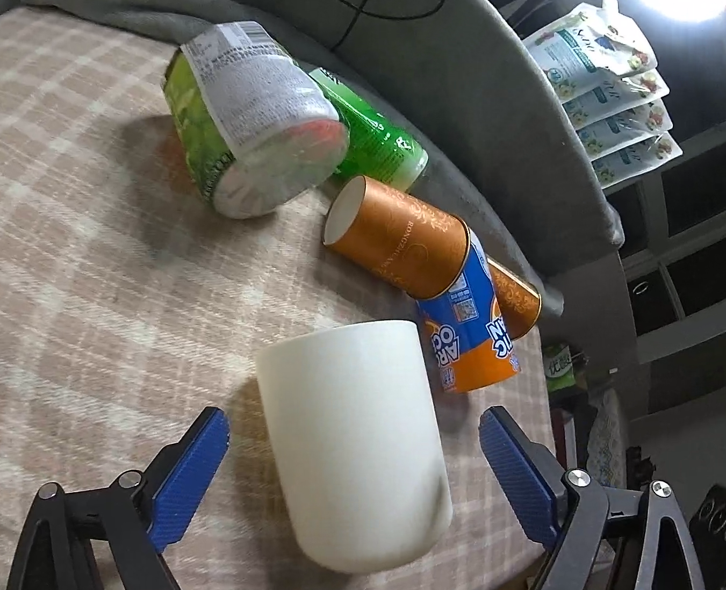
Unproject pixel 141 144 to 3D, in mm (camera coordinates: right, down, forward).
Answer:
(-128, -91, 147)

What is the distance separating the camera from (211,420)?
0.318 feet

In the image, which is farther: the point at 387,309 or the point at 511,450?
the point at 387,309

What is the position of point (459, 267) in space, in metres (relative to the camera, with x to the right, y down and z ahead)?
(0.066, -0.019, 0.220)

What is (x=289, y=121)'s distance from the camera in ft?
0.40

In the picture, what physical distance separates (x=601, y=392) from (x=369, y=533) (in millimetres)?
1236

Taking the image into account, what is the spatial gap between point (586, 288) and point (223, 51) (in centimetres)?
64.8

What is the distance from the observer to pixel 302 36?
0.23 meters

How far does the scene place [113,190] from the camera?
12.9cm

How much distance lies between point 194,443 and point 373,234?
0.490ft

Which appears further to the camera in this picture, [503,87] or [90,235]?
[503,87]

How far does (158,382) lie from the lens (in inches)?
4.66

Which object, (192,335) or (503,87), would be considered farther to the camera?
(503,87)

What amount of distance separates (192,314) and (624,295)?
74.8 cm

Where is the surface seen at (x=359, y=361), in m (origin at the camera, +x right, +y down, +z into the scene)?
(-0.001, 0.022, 0.110)

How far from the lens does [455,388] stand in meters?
0.23

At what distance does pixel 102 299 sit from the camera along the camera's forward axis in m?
0.11

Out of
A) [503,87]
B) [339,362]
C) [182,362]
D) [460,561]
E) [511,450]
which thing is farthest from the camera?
[503,87]

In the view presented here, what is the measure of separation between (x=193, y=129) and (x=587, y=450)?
1315mm

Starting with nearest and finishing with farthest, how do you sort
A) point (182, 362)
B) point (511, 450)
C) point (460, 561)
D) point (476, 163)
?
point (511, 450) < point (182, 362) < point (460, 561) < point (476, 163)

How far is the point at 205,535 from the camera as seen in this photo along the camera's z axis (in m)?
0.10

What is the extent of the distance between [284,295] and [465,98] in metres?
0.26

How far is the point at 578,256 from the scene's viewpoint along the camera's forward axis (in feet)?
1.50
